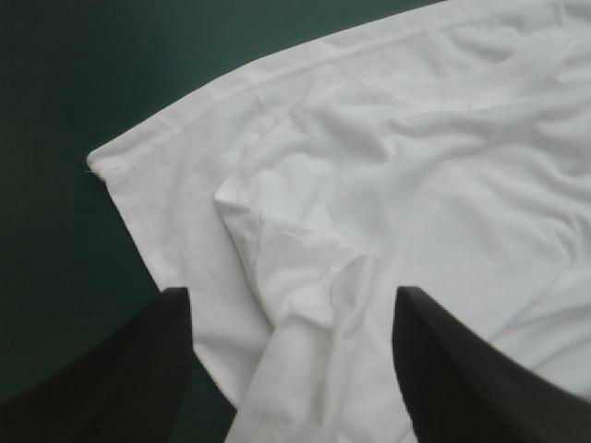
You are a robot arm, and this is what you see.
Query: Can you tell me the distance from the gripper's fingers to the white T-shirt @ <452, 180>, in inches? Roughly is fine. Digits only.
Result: 10
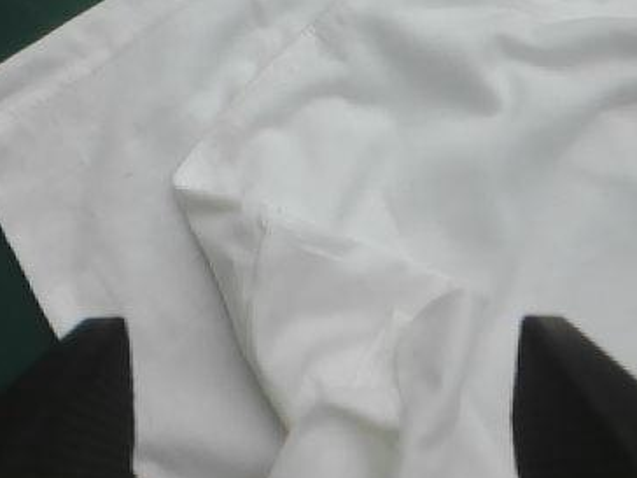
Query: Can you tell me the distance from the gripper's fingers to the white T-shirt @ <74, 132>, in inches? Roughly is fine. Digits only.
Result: 9
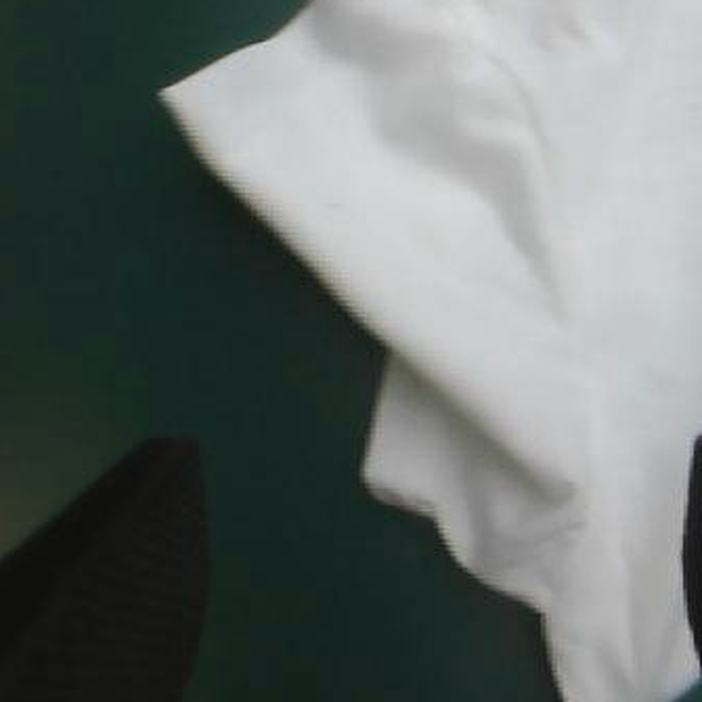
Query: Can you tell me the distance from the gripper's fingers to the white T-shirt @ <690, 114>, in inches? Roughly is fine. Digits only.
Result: 10
